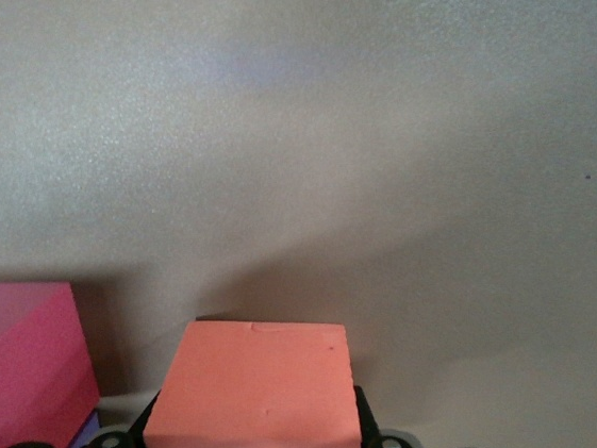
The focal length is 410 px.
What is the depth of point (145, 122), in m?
0.138
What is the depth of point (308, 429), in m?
0.110
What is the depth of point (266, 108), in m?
0.134
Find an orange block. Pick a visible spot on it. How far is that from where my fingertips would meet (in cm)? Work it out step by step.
Where the fingertips would meet: pixel (262, 415), depth ≈ 16.4 cm
Orange block: pixel (253, 426), depth ≈ 11.0 cm
Ahead = object depth - fingertip depth = 11.0 - 16.4 = -5.4 cm
Right of the fingertips ≈ 0.1 cm
Down from the fingertips ≈ -1.8 cm
Distance = √(ahead² + right² + down²) = √((-5.4)² + 0.1² + (-1.8)²) = 5.7 cm
